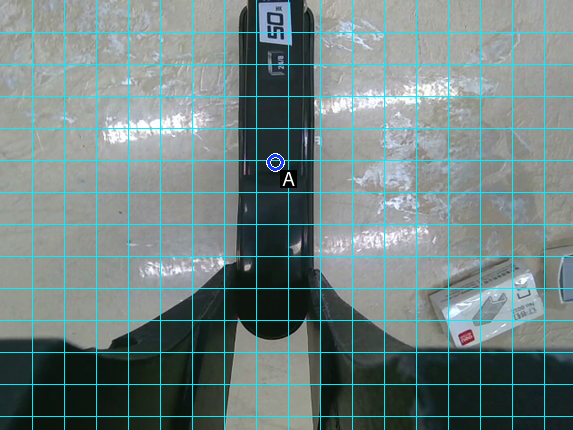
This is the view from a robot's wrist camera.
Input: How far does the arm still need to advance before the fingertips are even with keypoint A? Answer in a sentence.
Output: Along the tool axis, keypoint A sits beyond the tool tip by 29 mm.
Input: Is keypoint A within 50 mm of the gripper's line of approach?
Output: yes
